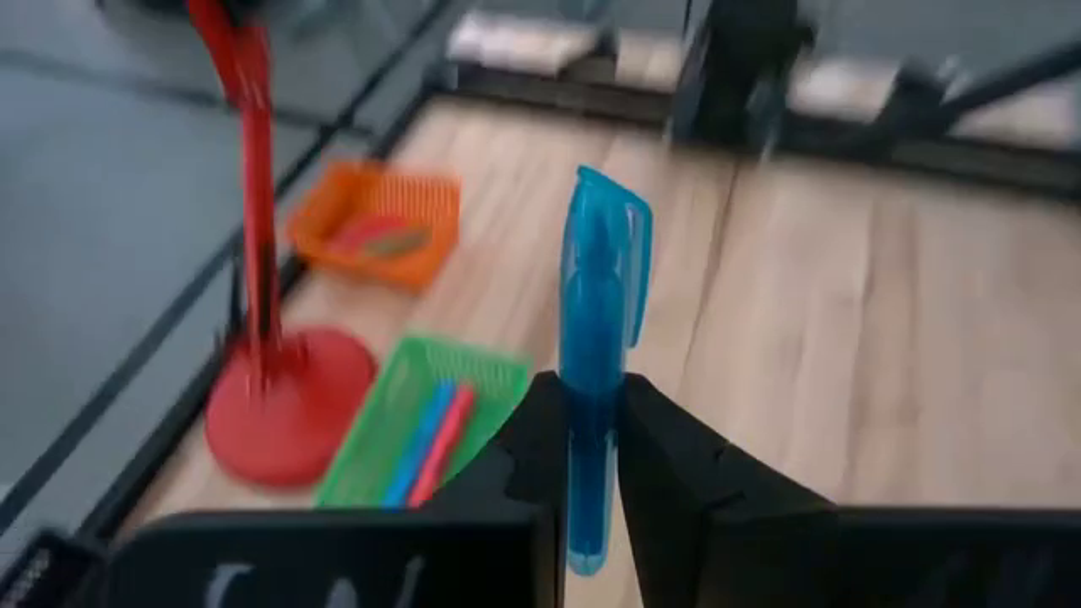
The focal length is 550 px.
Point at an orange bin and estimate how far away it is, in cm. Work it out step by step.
Position in the image: (362, 193)
Opposite edges: (303, 203), (455, 240)
Size in pixels = sqrt((455 - 303)^2 + (240 - 203)^2) = 156 px
Real size ≈ 15.8 cm
Depth = focal length * real size / size in pixels = 550 * 15.8 / 156 = 55.7 cm
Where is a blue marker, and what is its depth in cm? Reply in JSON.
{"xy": [610, 217], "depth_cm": 9.0}
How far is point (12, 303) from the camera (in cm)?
173.0
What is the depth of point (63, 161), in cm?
212.7
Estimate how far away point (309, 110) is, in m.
2.175
